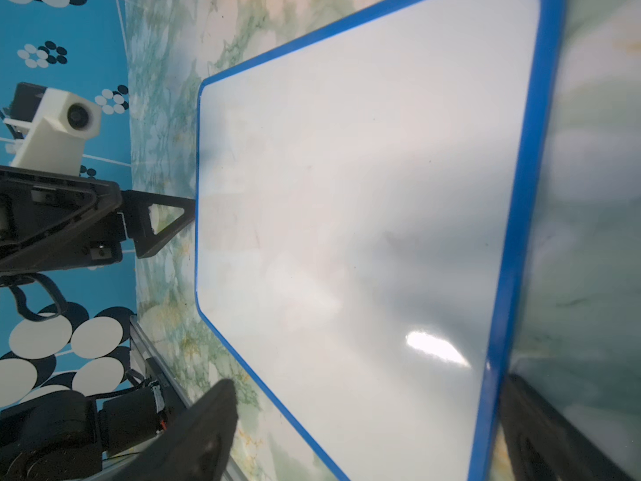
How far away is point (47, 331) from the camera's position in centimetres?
59.9

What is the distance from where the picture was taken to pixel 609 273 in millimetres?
69

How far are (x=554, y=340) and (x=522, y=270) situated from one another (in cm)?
2.0

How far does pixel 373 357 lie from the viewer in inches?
5.28

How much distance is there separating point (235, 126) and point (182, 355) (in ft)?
0.851

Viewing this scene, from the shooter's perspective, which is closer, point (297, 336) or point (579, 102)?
point (579, 102)

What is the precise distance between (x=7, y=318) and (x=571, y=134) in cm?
78.3

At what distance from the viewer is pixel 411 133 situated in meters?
0.111

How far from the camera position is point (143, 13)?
46.7 cm

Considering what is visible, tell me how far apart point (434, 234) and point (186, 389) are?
35.0 cm

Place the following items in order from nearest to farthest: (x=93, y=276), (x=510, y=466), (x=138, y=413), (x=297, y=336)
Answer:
1. (x=510, y=466)
2. (x=297, y=336)
3. (x=138, y=413)
4. (x=93, y=276)

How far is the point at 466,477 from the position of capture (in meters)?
0.102

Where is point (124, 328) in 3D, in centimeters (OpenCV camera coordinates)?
(-38.7, 16.3, 65.9)

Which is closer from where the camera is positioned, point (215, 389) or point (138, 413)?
point (215, 389)

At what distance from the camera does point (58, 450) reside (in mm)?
365

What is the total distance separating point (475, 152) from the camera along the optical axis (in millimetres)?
93

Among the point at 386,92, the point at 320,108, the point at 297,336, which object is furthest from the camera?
the point at 297,336

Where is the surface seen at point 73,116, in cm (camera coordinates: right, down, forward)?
(-21.1, -10.1, 28.3)

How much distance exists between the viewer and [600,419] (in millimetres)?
72

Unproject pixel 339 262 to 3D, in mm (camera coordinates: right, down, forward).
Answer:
(11, 10, 148)

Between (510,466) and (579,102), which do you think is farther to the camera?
(510,466)

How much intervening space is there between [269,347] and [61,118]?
24.4 centimetres

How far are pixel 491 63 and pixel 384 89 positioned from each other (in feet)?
0.143
